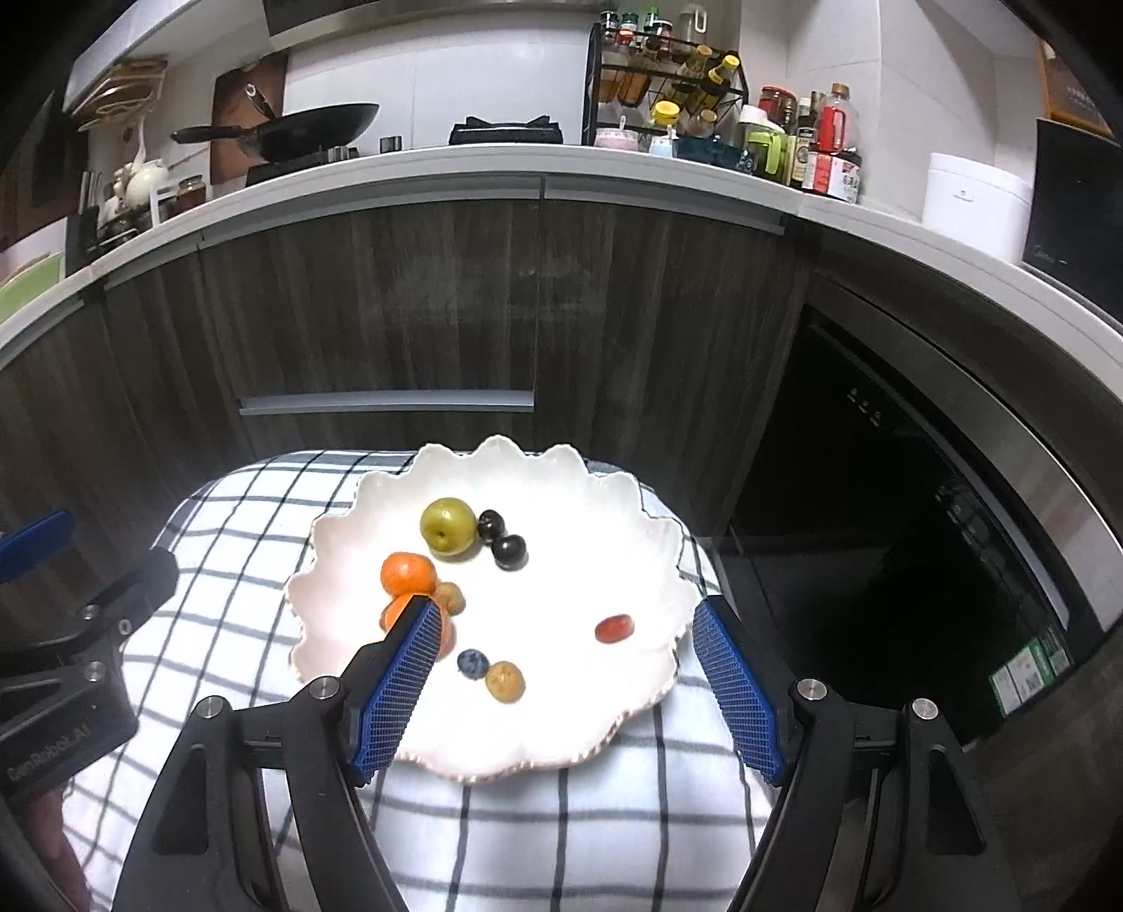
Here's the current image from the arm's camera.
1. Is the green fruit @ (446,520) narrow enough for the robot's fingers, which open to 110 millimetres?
Yes.
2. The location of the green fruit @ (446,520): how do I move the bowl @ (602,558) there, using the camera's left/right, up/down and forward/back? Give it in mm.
125 millimetres left; 31 millimetres up; 13 millimetres back.
